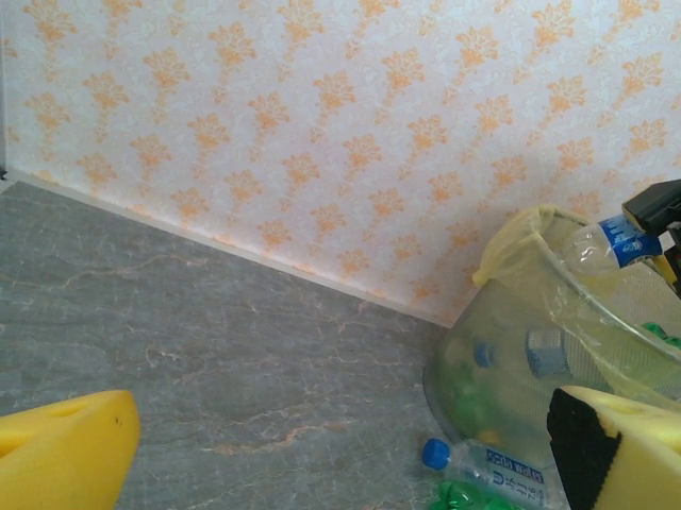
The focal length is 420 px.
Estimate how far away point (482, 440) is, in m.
0.534
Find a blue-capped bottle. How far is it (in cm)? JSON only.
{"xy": [609, 244], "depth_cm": 45.2}
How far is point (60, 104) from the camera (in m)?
0.577
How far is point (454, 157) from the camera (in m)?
0.614
